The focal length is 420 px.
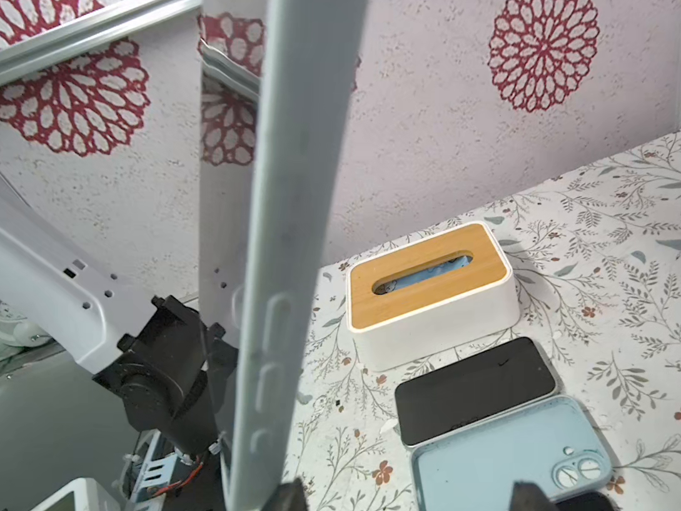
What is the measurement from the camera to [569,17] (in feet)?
1.88

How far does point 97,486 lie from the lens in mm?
440

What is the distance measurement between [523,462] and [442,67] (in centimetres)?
50.8

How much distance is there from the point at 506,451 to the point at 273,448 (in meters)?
0.31

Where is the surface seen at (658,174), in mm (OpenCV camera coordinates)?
(443, -106, 521)

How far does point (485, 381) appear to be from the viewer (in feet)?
1.24

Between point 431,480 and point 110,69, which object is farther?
point 110,69

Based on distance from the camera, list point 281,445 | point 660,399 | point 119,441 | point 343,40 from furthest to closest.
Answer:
point 119,441
point 660,399
point 281,445
point 343,40

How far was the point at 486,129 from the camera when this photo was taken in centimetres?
65.1

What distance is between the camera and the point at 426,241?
1.665 ft

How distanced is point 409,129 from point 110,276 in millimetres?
445

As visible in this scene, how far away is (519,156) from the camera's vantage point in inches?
26.48

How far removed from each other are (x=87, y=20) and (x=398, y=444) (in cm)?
57.6

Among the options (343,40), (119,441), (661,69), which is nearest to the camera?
(343,40)

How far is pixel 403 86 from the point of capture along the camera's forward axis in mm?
620

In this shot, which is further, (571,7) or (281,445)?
(571,7)

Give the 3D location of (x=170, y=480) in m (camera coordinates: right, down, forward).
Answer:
(-0.167, 0.213, 0.451)

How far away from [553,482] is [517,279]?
238 mm

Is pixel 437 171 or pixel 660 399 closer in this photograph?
pixel 660 399

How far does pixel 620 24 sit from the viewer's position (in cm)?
57.8

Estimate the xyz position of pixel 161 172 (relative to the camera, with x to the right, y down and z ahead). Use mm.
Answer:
(-257, -113, 679)

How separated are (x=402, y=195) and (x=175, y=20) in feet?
1.25

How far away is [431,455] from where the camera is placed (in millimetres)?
354
